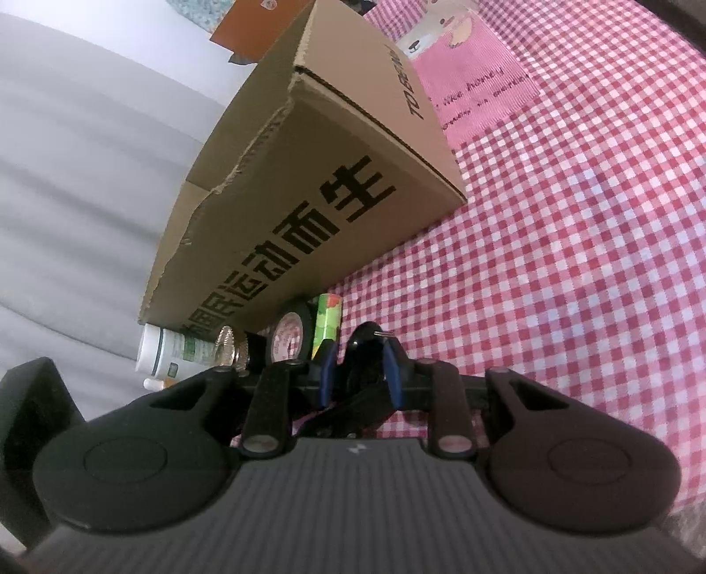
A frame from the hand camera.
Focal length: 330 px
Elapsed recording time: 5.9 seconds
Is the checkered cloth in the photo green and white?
No, it is not.
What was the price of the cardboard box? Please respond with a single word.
Unknown
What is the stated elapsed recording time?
5.9 seconds
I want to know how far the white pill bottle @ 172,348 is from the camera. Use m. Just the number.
0.274
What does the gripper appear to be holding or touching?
The gripper appears to have a glossy black object between its fingers.
